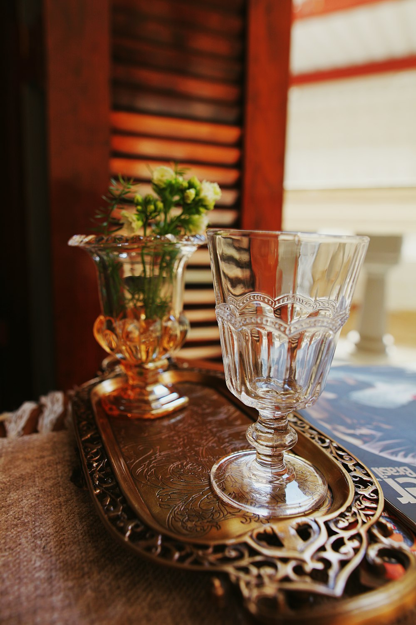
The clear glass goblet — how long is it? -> 15.6 cm
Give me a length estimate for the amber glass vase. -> 13.2 cm
